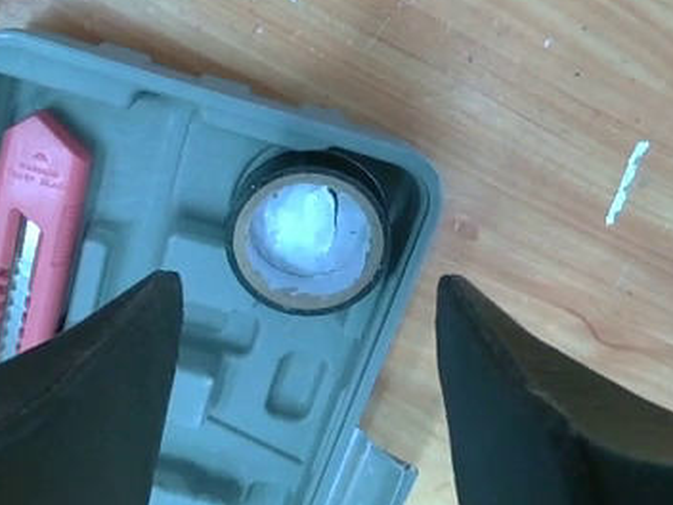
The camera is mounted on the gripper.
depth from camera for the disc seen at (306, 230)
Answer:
In camera coordinates, the disc seen at (306, 230) has a depth of 0.195 m.
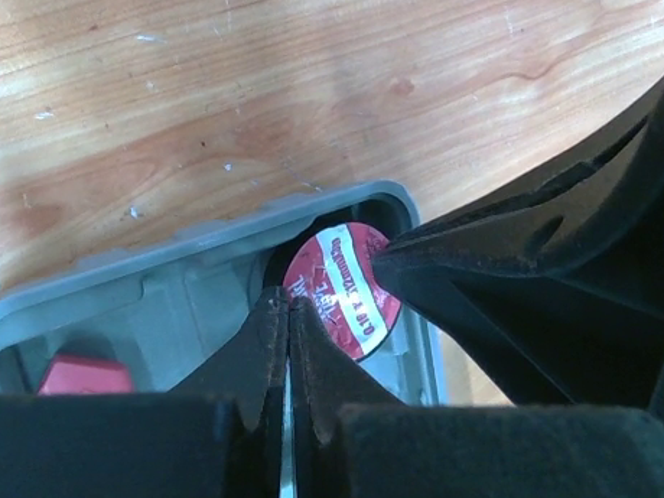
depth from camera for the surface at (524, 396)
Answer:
In camera coordinates, the surface at (524, 396) has a depth of 0.133 m.
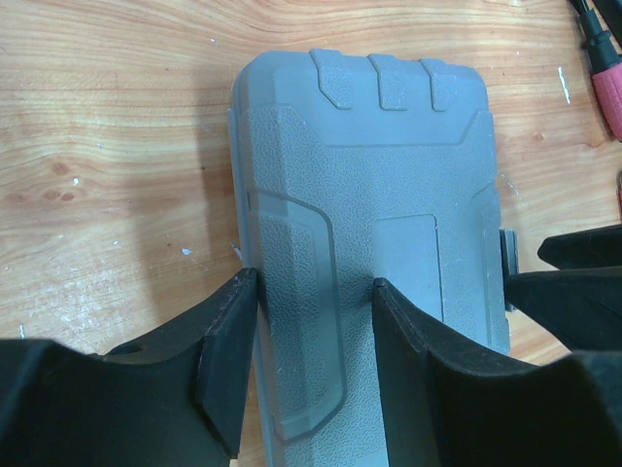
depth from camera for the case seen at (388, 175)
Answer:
In camera coordinates, the case seen at (388, 175) has a depth of 0.151 m.
